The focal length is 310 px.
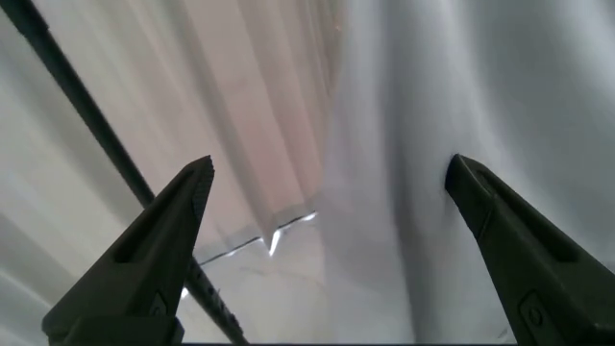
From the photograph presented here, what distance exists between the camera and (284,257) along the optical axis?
1368mm

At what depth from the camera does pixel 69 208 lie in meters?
1.078

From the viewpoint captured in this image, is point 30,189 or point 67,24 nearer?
point 67,24

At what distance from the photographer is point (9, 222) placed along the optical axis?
1047mm

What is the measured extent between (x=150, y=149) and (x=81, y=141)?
20.1 centimetres

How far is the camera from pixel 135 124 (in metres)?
1.029

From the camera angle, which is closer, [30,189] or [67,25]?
[67,25]

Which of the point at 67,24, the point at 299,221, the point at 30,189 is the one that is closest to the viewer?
the point at 67,24

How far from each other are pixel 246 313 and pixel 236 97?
819mm

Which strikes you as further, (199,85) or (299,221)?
(299,221)

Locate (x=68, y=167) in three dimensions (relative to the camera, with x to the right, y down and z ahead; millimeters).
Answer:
(-748, -23, 968)

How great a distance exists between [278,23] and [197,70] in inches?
12.20

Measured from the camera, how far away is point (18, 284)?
1.079 m

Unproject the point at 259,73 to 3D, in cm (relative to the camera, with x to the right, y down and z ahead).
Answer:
(-16.3, -35.5, 109.1)

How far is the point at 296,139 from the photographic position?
1288 millimetres

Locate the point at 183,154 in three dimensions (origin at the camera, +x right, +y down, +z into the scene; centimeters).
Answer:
(-44.9, -7.5, 113.4)

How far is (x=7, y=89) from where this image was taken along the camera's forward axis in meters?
0.831

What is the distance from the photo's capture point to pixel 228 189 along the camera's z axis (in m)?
1.276

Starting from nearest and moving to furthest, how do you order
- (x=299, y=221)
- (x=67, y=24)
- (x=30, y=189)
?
(x=67, y=24) < (x=30, y=189) < (x=299, y=221)

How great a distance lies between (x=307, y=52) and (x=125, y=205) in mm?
854

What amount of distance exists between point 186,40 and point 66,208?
2.356 ft

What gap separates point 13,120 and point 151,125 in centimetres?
35.5

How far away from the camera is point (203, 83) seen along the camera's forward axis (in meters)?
1.028
